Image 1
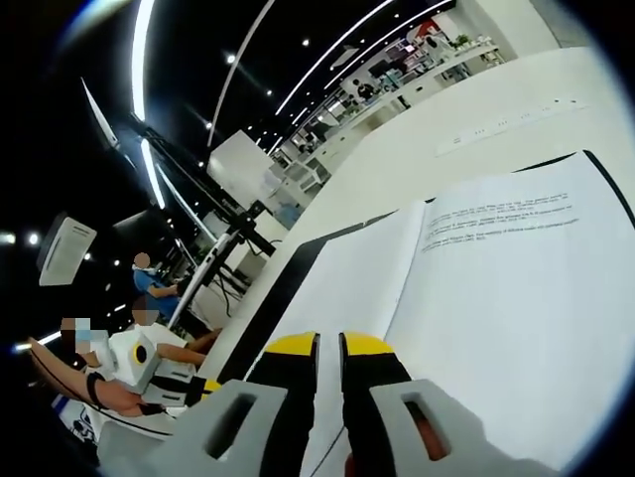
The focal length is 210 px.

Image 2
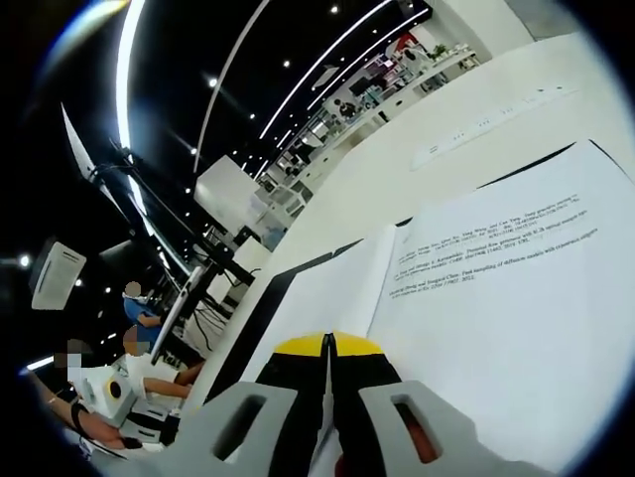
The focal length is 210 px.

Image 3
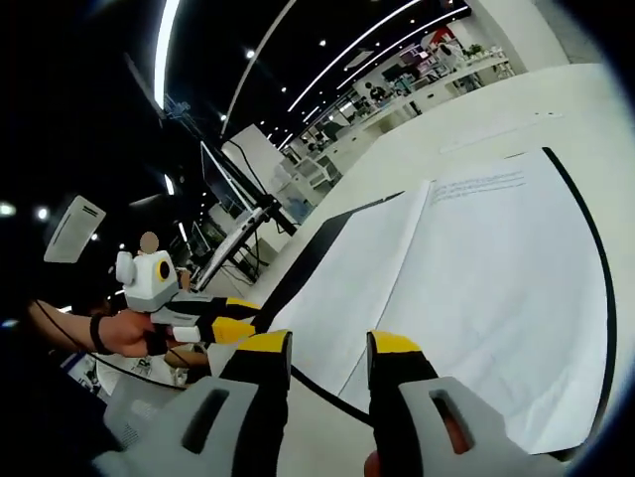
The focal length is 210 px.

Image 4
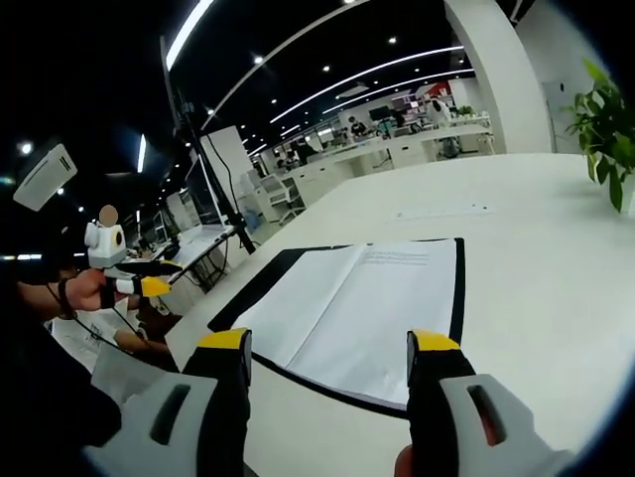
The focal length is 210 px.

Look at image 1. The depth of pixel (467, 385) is 0.07 m.
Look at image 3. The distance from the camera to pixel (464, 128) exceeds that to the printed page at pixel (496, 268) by 0.23 m.
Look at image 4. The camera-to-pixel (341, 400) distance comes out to 0.18 m.
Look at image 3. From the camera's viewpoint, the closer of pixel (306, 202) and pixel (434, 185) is pixel (434, 185).
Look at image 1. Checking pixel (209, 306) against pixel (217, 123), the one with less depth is pixel (209, 306).
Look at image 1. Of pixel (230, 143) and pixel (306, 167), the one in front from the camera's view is pixel (306, 167).
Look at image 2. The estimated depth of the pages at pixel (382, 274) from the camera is 0.15 m.
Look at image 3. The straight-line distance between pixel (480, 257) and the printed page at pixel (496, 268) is 0.02 m.
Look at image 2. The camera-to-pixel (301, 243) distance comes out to 0.42 m.
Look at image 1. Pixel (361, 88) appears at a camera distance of 4.36 m.
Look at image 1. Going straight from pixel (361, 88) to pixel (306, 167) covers 3.42 m.
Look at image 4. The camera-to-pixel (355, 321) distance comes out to 0.27 m.
